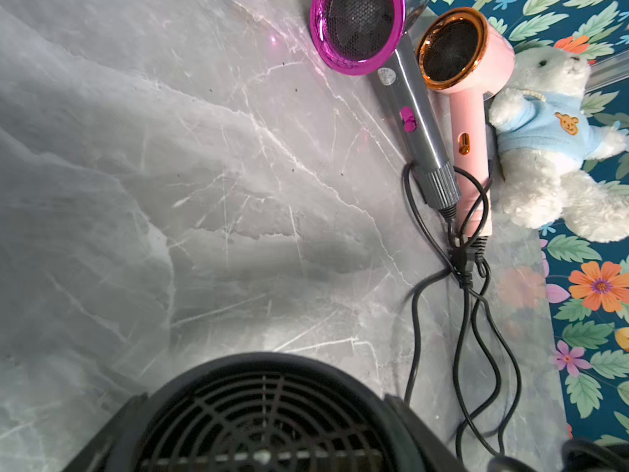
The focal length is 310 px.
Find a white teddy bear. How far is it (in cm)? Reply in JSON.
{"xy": [548, 139], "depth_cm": 44.2}
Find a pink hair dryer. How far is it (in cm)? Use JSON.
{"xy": [464, 53], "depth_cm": 32.8}
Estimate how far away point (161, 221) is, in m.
0.170
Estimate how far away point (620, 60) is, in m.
0.533
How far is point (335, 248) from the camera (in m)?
0.249
